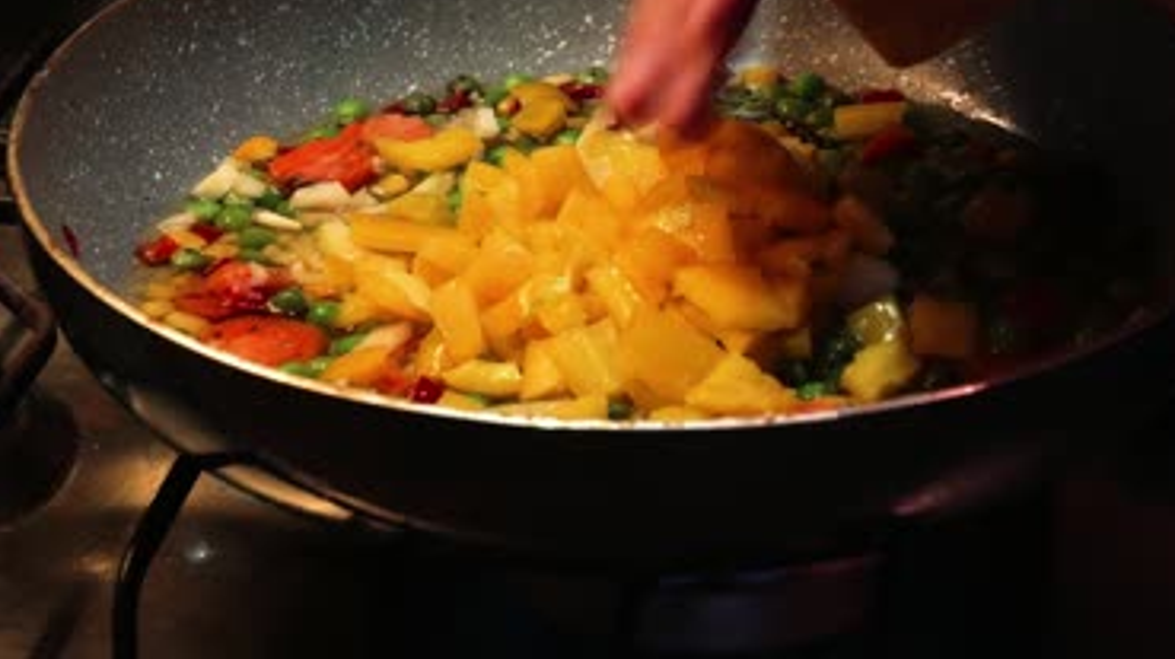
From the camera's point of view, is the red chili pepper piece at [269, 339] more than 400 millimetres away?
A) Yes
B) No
A

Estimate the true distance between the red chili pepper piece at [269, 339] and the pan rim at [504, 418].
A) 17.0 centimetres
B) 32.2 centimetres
A

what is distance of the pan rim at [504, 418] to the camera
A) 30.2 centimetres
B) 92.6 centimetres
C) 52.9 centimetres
C

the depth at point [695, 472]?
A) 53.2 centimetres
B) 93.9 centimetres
A

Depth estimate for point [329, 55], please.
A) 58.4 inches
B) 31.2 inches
B

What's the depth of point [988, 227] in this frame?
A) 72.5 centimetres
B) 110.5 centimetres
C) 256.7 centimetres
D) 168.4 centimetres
A

